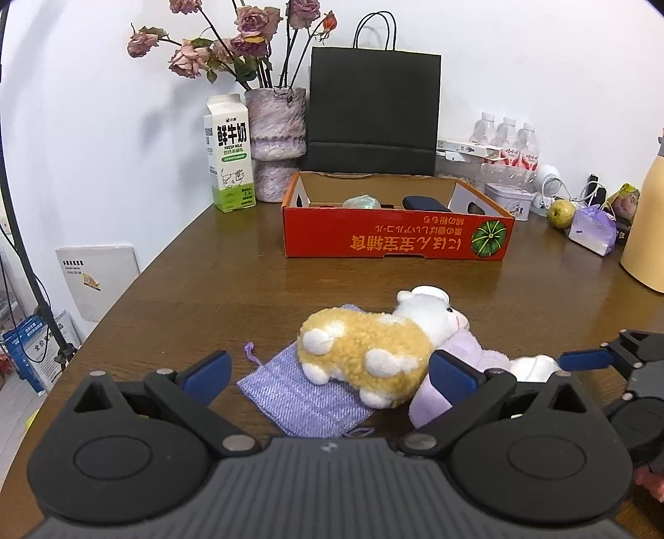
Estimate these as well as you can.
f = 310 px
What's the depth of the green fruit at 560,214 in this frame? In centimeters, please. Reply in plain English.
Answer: The green fruit at 560,214 sits 54.4 cm from the camera.
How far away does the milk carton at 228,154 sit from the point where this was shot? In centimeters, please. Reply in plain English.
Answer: Relative to the camera, the milk carton at 228,154 sits at a depth of 53.4 cm.
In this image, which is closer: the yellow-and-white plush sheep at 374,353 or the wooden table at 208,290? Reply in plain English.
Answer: Between the yellow-and-white plush sheep at 374,353 and the wooden table at 208,290, the lens is nearest to the yellow-and-white plush sheep.
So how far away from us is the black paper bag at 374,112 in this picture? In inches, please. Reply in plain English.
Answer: In this image, the depth of the black paper bag at 374,112 is roughly 21.0 in.
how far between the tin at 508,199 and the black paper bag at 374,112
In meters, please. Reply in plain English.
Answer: The 3D distance between the tin at 508,199 and the black paper bag at 374,112 comes to 0.338 m.
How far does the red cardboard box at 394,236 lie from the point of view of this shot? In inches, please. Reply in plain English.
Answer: In camera coordinates, the red cardboard box at 394,236 has a depth of 15.7 in.
